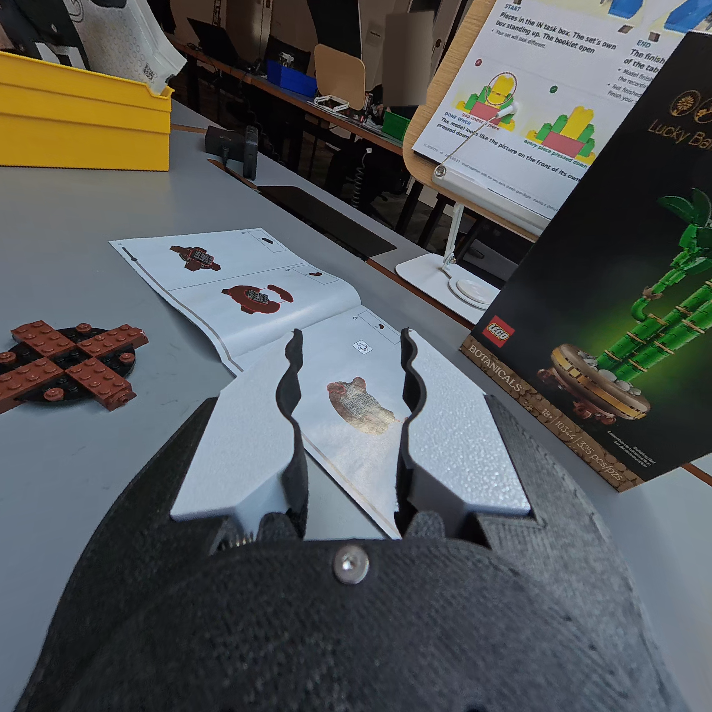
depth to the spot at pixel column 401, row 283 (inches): 17.0
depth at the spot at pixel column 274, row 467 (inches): 2.8
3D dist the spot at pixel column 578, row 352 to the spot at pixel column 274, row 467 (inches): 11.0
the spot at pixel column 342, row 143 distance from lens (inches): 69.1
